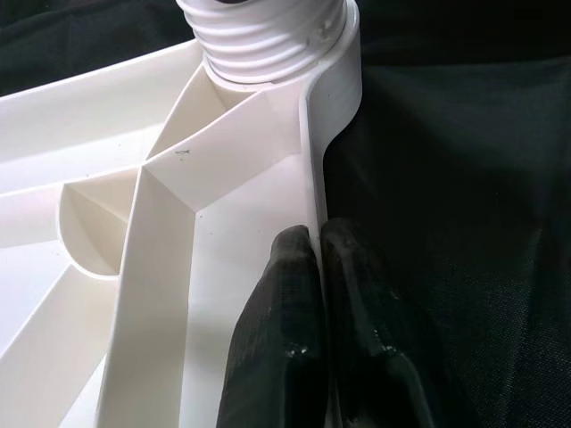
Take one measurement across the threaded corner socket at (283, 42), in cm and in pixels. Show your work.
Actual size ≈ 4.8 cm
Edges: (200, 42), (335, 42)
Size in the image = 335 − 200 = 135 px
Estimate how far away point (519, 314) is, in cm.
9.3
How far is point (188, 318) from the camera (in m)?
0.13
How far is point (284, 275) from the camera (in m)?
0.07
